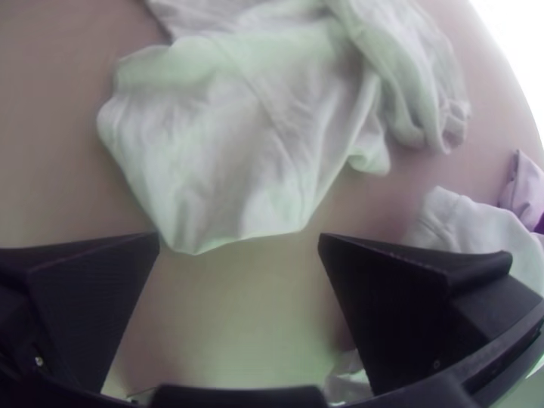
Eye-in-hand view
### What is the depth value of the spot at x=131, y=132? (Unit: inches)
The spot at x=131, y=132 sits about 6.1 in away.

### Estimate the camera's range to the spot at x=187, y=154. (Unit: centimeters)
Maybe 16.6 cm.

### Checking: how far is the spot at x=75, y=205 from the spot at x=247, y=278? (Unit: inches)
They're about 6.2 in apart.

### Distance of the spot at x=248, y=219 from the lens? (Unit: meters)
The camera is 0.152 m from the spot at x=248, y=219.

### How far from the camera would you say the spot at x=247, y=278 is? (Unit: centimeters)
Roughly 19.9 cm.

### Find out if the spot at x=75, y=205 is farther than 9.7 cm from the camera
yep

